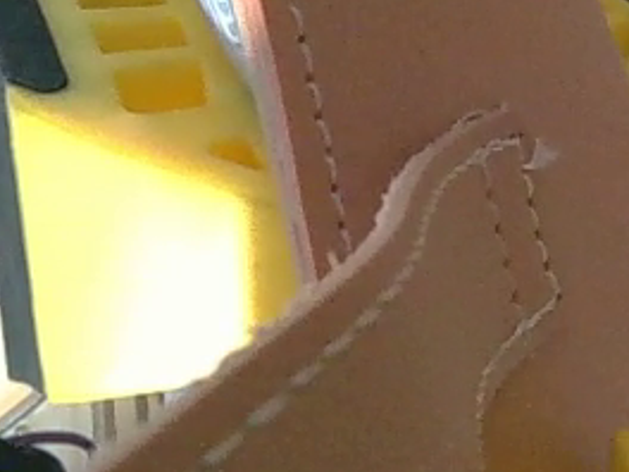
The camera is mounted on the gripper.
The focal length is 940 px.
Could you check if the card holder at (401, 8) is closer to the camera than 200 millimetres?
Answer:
Yes.
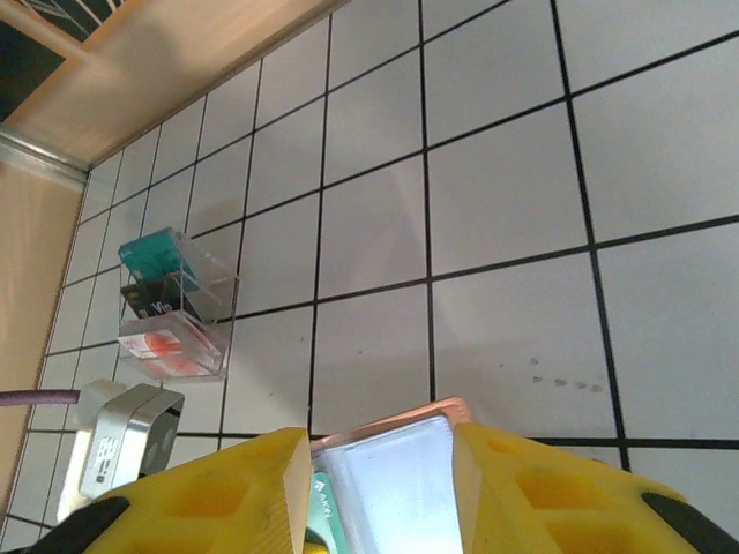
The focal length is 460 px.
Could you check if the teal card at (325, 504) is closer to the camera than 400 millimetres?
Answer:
Yes.
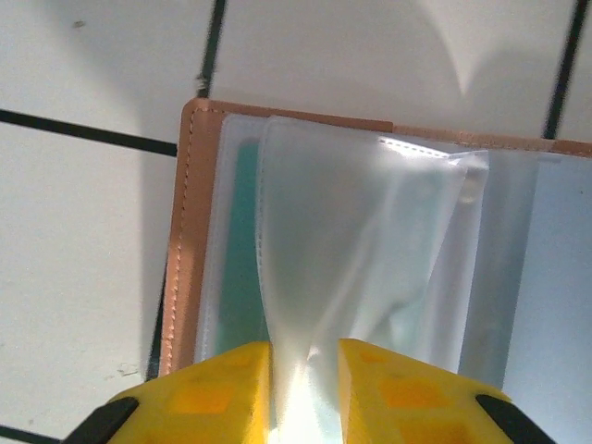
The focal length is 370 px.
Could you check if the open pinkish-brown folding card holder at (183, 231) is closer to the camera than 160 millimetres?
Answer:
Yes.
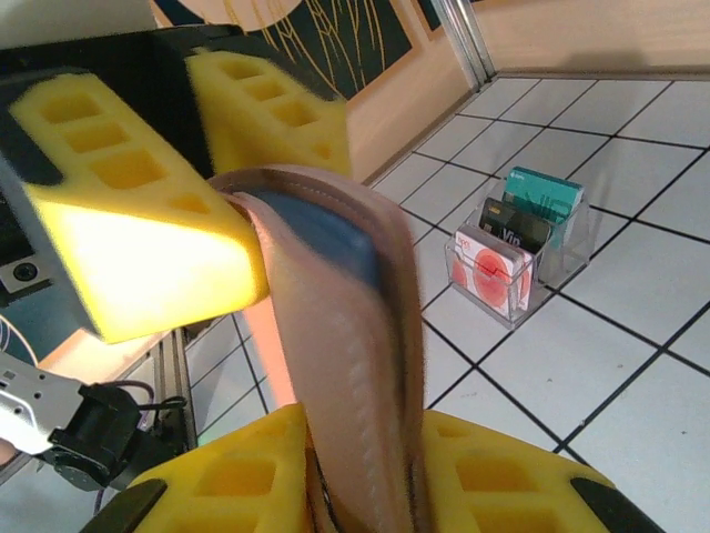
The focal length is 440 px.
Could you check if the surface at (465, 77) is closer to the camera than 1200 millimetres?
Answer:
Yes.
